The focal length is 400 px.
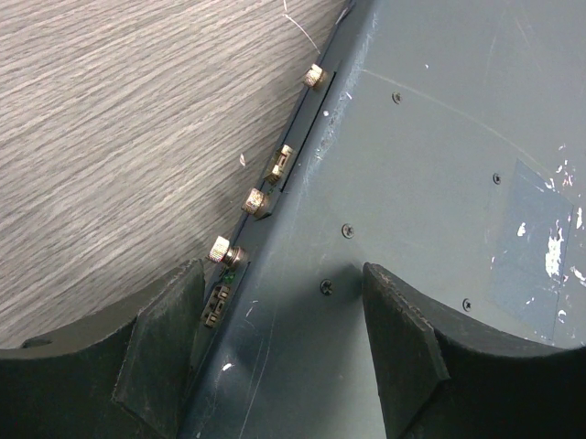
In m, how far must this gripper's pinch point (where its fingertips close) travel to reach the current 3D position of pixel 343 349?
0.04

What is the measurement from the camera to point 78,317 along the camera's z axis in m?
0.15

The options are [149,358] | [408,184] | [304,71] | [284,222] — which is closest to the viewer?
[149,358]

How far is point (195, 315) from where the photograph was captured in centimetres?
13.2

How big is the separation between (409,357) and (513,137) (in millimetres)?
167

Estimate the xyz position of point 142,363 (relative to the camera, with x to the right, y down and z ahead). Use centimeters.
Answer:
(-3.3, 3.2, 8.6)

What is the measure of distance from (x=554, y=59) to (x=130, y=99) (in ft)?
0.80

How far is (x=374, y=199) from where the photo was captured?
16.3 cm

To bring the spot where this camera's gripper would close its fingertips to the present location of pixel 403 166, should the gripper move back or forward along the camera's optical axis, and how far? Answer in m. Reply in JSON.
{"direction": "forward", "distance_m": 0.023}

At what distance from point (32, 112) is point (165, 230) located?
6.8 cm

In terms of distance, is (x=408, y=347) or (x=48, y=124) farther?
(x=48, y=124)

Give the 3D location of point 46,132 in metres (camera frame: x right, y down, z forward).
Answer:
(-0.096, -0.034, 0.151)

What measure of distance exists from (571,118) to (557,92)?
18 millimetres

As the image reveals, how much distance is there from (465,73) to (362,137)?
80mm

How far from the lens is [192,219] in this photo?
170 mm

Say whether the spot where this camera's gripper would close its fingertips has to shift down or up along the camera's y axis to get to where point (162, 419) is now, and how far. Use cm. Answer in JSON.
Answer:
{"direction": "down", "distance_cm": 3.2}

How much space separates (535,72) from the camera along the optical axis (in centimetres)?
22.9

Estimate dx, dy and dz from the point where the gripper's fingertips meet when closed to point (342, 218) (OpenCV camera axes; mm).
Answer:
(24, -19, 5)

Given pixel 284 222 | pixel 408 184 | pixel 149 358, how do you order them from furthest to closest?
pixel 408 184, pixel 284 222, pixel 149 358

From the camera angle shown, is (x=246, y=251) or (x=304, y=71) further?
(x=304, y=71)

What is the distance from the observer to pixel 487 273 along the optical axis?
18.5 centimetres

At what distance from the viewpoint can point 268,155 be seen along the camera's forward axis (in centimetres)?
19.2

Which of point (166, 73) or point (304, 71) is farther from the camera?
point (304, 71)

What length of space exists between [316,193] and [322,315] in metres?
0.05

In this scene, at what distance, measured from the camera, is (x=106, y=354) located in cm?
6.9

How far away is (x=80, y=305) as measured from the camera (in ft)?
0.48

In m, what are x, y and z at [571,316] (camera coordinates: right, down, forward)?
(0.147, 0.051, 0.208)
